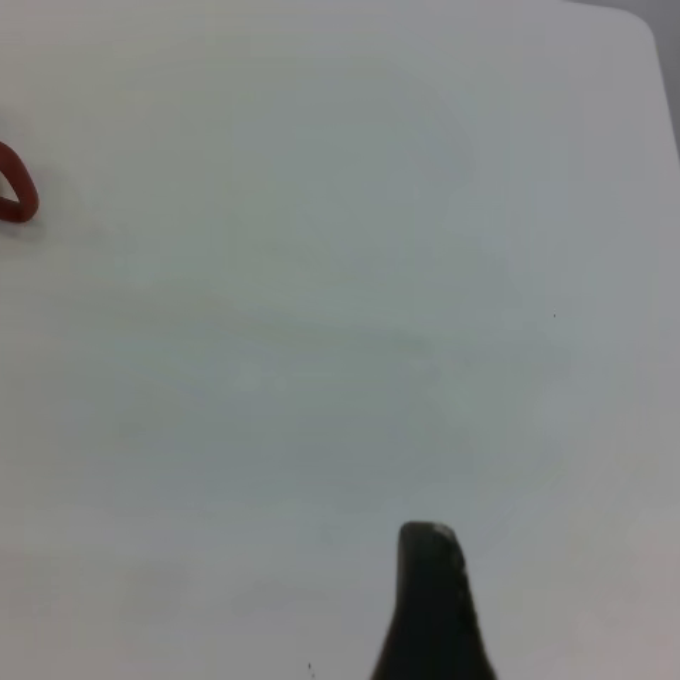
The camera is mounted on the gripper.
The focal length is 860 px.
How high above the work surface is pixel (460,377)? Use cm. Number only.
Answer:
0.0
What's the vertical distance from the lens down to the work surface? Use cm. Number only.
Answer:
46.3
